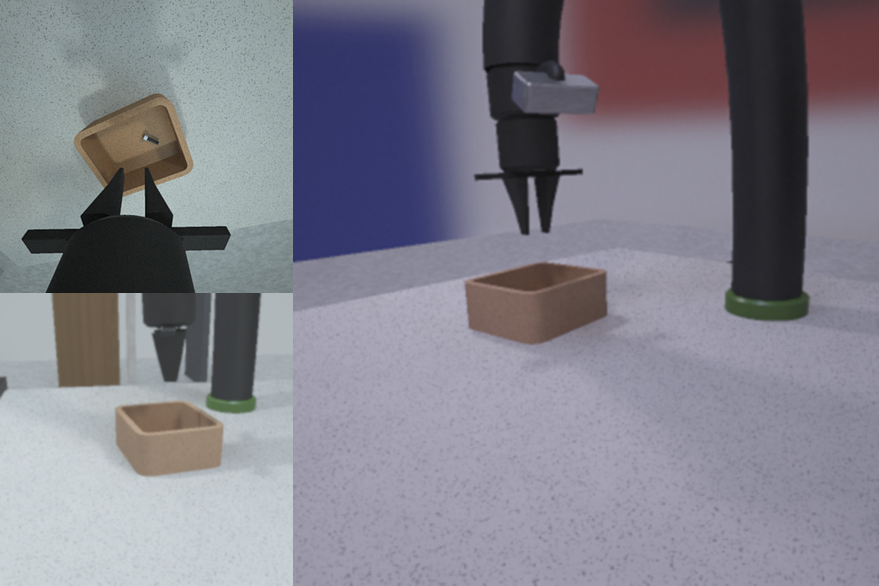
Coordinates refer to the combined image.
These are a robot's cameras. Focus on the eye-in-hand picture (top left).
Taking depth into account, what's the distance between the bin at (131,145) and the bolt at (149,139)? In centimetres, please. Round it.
3 centimetres
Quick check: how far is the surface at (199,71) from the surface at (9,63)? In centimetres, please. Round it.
24 centimetres
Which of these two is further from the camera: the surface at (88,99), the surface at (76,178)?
the surface at (76,178)
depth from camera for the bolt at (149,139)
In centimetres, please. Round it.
22 centimetres
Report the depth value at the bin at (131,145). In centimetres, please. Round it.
23 centimetres
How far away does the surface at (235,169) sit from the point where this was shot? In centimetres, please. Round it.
25 centimetres
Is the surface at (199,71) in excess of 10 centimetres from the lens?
yes
